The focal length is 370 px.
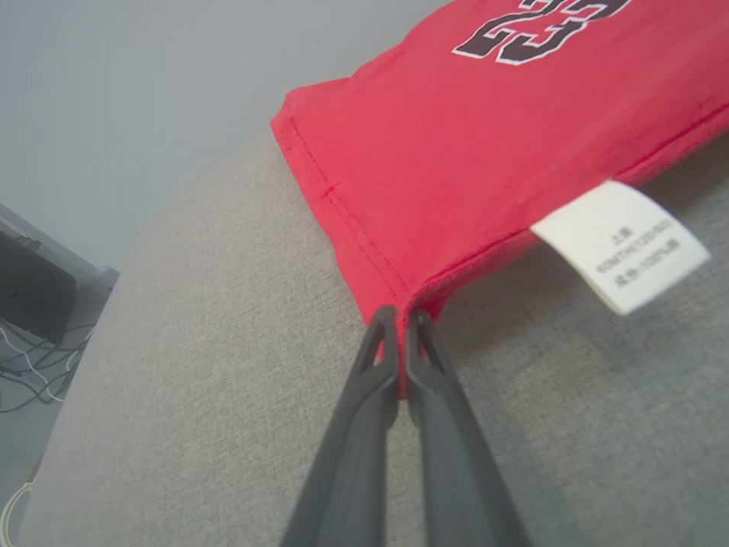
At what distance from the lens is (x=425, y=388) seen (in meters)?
0.073

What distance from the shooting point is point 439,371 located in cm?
7.8

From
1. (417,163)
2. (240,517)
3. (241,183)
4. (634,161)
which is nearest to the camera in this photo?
(634,161)

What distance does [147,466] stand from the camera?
187 mm

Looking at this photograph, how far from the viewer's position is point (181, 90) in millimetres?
642

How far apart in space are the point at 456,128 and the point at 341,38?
554 millimetres

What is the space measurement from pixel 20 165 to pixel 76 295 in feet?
3.001

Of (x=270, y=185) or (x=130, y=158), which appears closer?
(x=270, y=185)

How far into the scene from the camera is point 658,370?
101 mm

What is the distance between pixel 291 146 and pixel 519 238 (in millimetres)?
197

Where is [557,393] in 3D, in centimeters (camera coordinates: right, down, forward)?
(6.0, 3.7, 11.2)

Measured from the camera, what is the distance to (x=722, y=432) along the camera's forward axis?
0.087 metres

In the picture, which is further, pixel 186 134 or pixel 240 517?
pixel 186 134

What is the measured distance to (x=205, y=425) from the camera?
181 millimetres

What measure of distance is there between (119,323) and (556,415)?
0.319 metres

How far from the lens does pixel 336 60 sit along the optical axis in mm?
639

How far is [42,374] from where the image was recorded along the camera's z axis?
1.212 meters

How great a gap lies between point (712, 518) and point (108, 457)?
25.5cm

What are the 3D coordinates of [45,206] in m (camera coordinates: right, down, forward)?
(-0.586, -0.124, 0.736)

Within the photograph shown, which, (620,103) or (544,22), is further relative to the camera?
(544,22)

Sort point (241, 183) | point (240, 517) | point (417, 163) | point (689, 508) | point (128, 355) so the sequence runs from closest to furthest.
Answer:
point (689, 508) → point (240, 517) → point (417, 163) → point (128, 355) → point (241, 183)

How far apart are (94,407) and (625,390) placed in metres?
0.289

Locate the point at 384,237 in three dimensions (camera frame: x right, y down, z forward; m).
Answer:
(0.009, -0.015, 0.159)
